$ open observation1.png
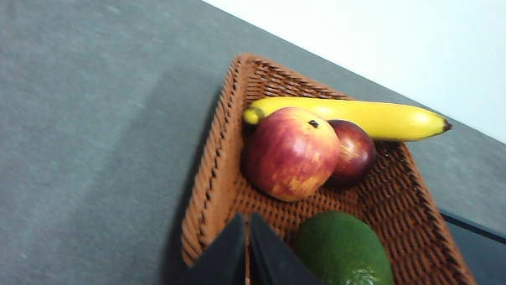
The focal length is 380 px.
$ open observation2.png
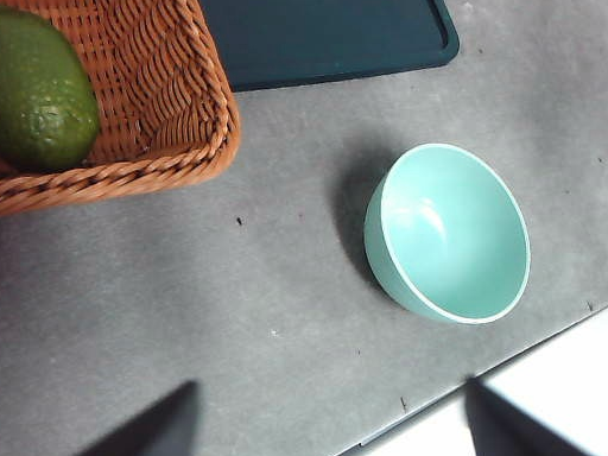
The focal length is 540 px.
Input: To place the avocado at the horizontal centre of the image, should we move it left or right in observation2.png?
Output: right
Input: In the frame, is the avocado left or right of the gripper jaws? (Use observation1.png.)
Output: right
